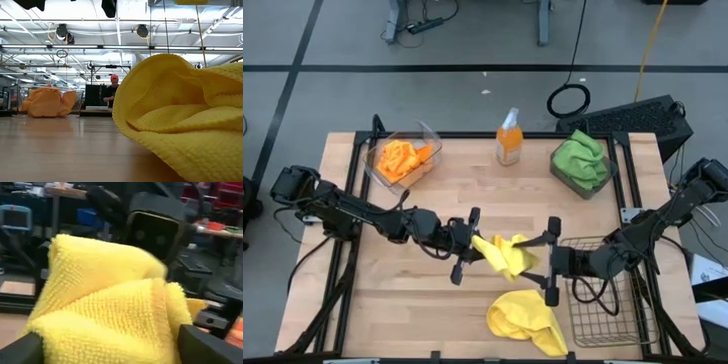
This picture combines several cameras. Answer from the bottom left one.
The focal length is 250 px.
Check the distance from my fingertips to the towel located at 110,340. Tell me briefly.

The straight-line distance between the gripper tips and the towel located at 110,340 is 2.1 cm.

